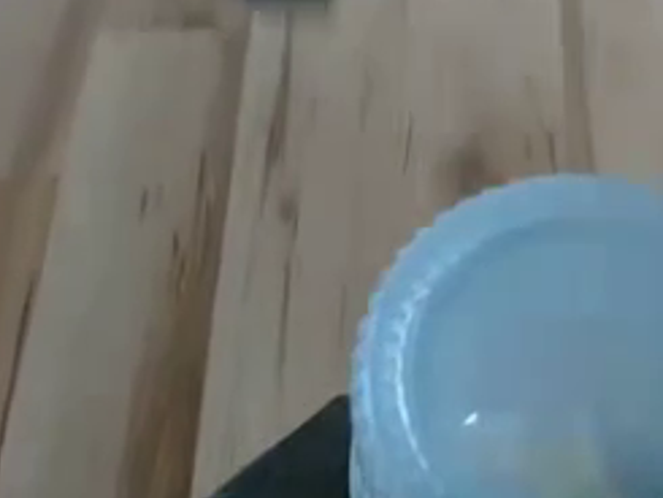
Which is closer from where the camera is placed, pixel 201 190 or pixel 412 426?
pixel 412 426

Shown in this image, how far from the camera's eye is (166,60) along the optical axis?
0.253 metres

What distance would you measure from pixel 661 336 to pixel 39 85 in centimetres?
21.9

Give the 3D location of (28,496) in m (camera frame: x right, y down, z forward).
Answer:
(-0.066, 0.055, 0.200)

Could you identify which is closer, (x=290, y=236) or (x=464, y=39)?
(x=290, y=236)

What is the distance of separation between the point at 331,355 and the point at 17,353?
74 millimetres

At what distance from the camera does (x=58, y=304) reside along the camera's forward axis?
0.221m

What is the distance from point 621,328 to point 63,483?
0.528ft

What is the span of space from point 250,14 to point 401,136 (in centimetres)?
6.1

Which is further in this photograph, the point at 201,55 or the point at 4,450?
the point at 201,55

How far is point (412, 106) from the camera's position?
237 millimetres

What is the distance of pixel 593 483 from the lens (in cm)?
6.9

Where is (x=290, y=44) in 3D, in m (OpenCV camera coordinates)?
(-0.011, -0.057, 0.251)

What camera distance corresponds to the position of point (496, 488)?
6.5 centimetres

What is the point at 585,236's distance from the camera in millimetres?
71

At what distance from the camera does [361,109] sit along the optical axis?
0.783 feet

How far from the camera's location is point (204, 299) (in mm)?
218
